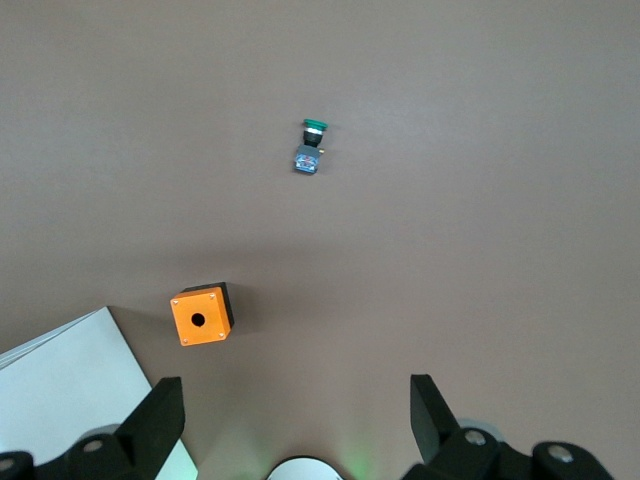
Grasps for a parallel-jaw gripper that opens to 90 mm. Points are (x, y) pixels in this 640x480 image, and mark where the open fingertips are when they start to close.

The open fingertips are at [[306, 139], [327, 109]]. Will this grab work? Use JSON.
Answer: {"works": false, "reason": "finger_hits_object"}

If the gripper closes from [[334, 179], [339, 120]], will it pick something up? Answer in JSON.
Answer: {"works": false, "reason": "misses"}

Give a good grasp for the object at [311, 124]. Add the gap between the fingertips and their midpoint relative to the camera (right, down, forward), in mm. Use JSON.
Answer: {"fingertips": [[295, 142], [328, 152]], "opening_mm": 54, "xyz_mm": [-17, -147, 604]}

